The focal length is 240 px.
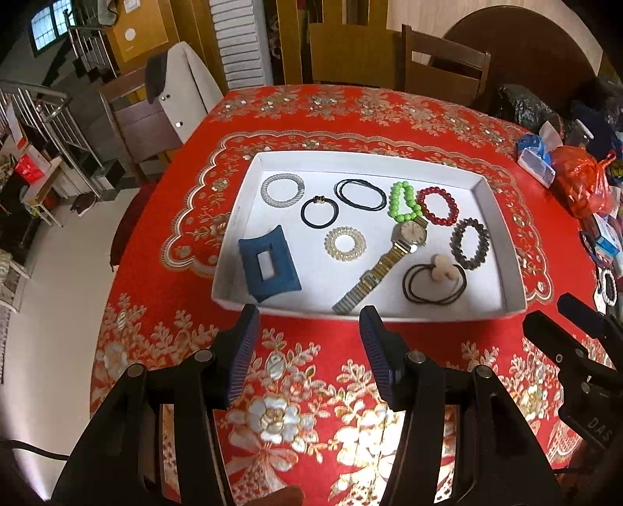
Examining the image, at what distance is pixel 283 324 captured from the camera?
0.741 feet

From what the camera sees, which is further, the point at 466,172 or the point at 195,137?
the point at 195,137

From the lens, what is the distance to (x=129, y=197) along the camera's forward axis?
4.744 feet

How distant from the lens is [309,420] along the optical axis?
0.590ft

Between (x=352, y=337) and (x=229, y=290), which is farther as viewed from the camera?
(x=229, y=290)

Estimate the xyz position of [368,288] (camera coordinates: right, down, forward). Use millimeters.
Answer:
(60, 34, 235)

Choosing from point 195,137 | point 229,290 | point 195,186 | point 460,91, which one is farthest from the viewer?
point 460,91

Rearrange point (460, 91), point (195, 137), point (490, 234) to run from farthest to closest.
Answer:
point (460, 91), point (195, 137), point (490, 234)

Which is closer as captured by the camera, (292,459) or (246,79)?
(292,459)

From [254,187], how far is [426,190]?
0.23 meters

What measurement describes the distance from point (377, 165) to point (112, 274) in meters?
1.57

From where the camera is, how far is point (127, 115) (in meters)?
0.60

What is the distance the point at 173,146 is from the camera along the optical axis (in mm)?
760

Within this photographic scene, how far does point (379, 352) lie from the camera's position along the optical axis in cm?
8.5

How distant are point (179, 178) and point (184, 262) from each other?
16.6 cm

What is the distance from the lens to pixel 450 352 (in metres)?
0.20

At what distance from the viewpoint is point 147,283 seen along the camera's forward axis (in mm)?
251

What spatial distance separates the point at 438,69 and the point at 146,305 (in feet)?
3.56

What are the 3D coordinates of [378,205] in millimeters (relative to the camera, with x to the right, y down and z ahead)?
(88, -61, 287)

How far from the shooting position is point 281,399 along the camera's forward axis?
0.625 feet

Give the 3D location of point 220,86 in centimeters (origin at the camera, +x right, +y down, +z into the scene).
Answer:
(-40.7, -78.3, 86.0)

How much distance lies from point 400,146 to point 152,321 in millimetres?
443

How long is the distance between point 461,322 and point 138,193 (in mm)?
1100
